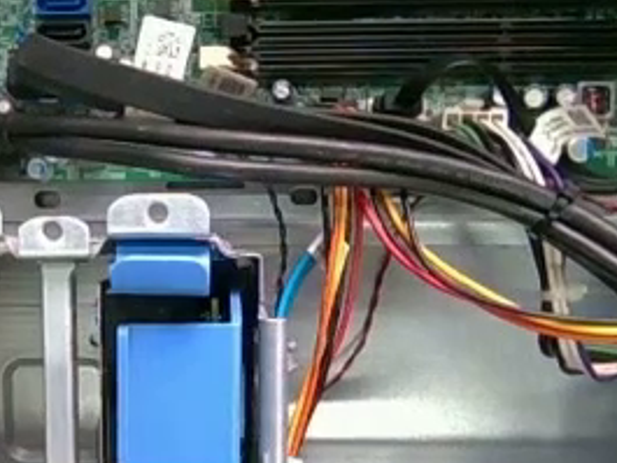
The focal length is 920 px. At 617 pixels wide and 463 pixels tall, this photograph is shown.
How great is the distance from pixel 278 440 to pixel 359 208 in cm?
9.2

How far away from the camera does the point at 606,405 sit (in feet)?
1.073

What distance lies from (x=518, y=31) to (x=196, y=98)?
0.120 meters

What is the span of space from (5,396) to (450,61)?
7.06 inches

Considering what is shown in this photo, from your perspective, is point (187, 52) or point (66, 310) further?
point (187, 52)

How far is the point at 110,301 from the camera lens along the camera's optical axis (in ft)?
0.513

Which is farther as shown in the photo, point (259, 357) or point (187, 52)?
point (187, 52)

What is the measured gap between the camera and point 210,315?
6.44 inches

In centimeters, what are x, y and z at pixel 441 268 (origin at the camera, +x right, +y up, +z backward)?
(3.2, -1.0, -23.8)

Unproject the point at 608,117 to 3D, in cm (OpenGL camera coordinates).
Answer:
(9.0, 3.4, -30.5)

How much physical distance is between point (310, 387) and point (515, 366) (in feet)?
0.338

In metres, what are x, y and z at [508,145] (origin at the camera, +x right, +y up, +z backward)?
(0.054, 0.023, -0.268)

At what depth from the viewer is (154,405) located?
15.5 cm

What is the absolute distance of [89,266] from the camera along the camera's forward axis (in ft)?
0.545

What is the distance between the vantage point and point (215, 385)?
156 millimetres

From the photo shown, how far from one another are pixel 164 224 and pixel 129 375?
0.087ft

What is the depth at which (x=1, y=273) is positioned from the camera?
30.6 cm

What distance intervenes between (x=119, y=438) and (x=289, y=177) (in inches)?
3.71

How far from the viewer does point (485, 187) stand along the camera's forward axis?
0.796 ft

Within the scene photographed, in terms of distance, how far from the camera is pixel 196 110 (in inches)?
8.93
